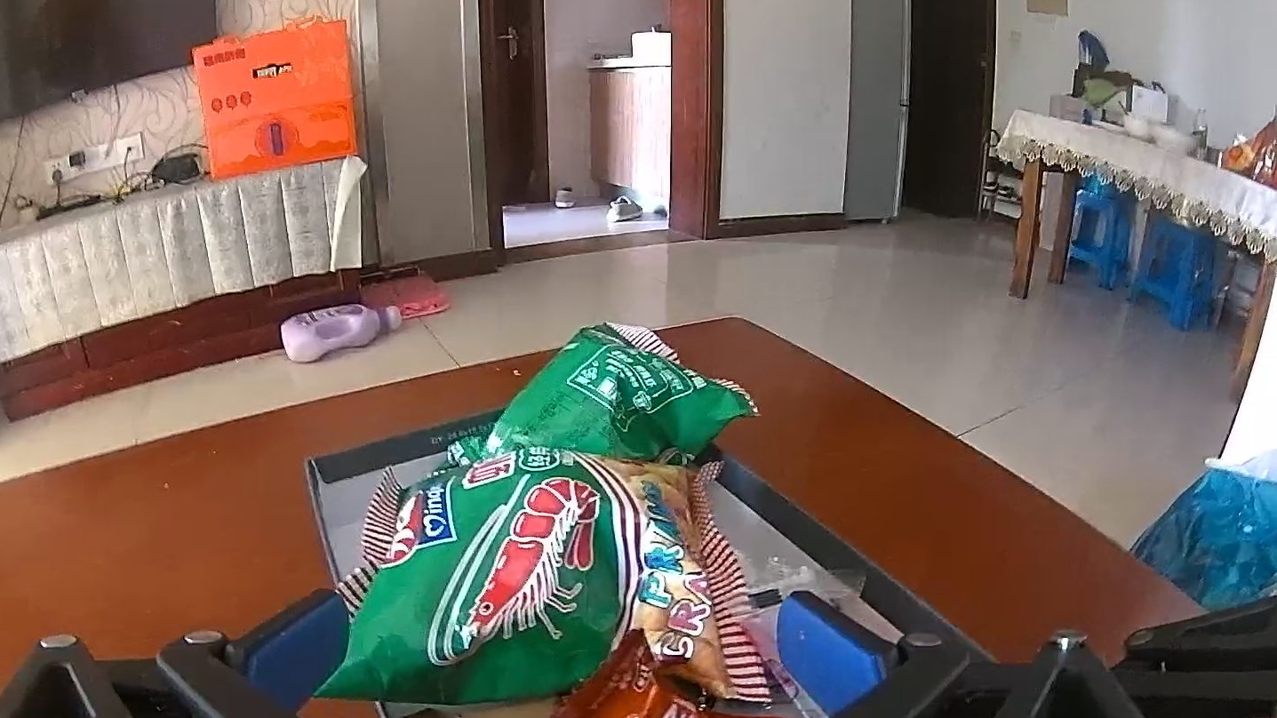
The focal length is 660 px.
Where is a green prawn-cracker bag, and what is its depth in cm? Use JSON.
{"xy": [509, 572], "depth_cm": 16.9}
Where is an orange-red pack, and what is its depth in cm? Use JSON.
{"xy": [277, 94], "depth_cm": 135.9}
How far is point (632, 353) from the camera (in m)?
0.274
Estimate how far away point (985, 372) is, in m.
1.490
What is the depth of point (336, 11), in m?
1.642
